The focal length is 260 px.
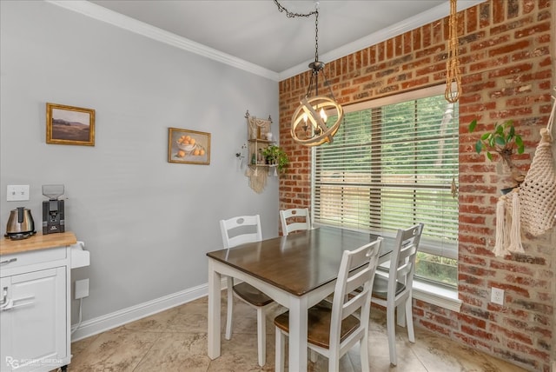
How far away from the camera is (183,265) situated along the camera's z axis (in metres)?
2.73

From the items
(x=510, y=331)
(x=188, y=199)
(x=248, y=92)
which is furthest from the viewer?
(x=248, y=92)

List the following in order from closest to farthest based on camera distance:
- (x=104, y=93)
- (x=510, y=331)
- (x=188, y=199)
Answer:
(x=510, y=331) < (x=104, y=93) < (x=188, y=199)

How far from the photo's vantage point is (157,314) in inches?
98.5

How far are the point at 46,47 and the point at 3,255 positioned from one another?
151cm

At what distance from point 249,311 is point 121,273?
1214 millimetres

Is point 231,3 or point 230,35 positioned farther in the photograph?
point 230,35

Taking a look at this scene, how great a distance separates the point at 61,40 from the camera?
202 cm

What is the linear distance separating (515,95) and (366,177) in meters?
1.30

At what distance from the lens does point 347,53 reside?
2783 millimetres

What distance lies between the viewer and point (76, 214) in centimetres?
209

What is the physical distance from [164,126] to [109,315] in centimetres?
174

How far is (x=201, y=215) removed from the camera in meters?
2.84

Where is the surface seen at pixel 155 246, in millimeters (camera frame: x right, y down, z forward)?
(-1170, 579, 2531)

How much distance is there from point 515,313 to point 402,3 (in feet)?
7.93

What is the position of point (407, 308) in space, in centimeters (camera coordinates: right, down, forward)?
(102, 97, 209)

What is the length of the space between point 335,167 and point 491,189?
1459 mm

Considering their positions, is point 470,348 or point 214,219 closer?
point 470,348

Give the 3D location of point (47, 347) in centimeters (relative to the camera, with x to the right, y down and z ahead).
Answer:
(-143, 100, 164)

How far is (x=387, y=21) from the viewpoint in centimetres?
233

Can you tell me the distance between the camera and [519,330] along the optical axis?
179cm

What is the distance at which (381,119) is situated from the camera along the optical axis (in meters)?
2.61

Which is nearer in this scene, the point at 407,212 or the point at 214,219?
the point at 407,212
